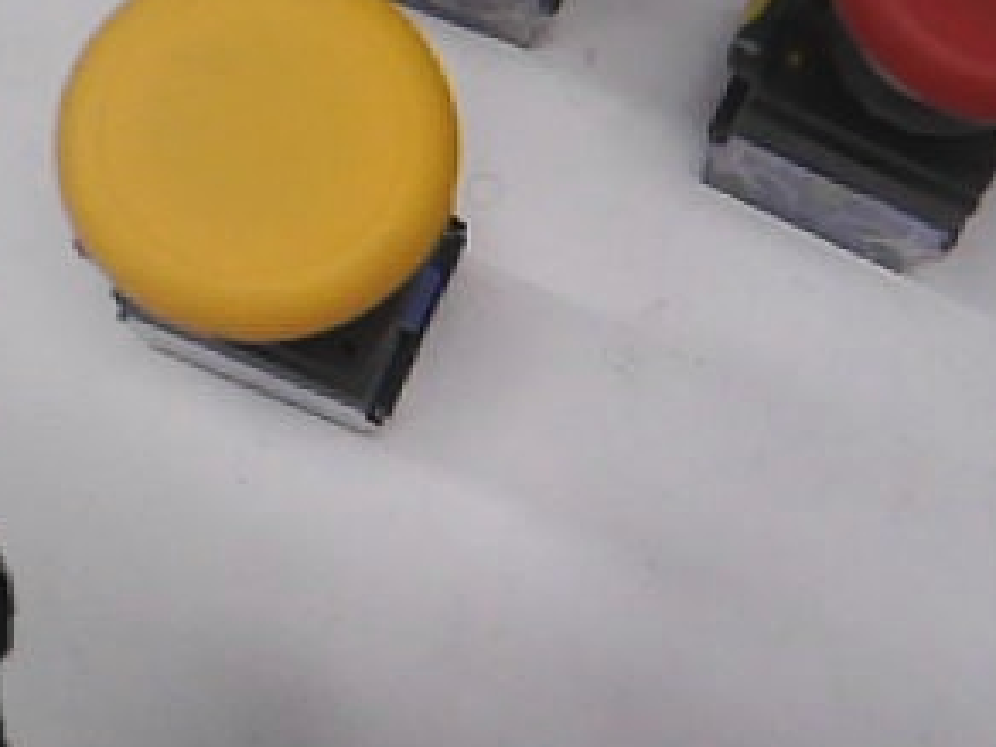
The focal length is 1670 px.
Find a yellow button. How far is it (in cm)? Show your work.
Position in the image: (254, 151)
Edge pixels: (59, 150), (455, 150)
Size in pixels = 455 − 59 = 396 px
Real size ≈ 3.7 cm
Distance from the camera = focal length × real size / size in pixels = 1670 × 3.7 / 396 = 15.6 cm
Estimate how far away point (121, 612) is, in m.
0.22
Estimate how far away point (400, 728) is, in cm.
21.9
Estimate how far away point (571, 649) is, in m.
0.22
